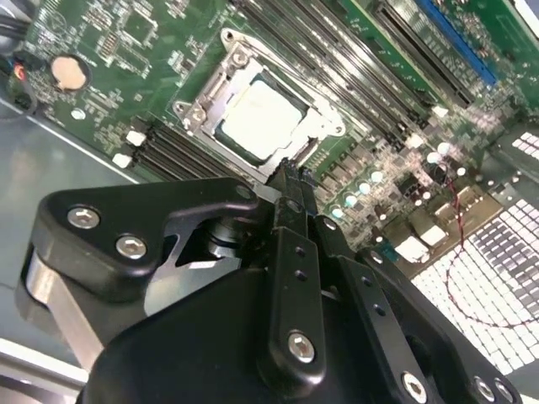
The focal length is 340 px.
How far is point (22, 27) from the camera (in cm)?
20.7
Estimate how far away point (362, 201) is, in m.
0.264
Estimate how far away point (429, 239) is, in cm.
25.0
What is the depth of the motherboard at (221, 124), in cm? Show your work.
Physical span ≈ 31.8 cm
Edges: (58, 124), (514, 124)
Span in pixels = 514 − 58 = 456 px
Distance = focal length × physical span ÷ span in pixels = 340 × 31.8 ÷ 456 = 23.7 cm
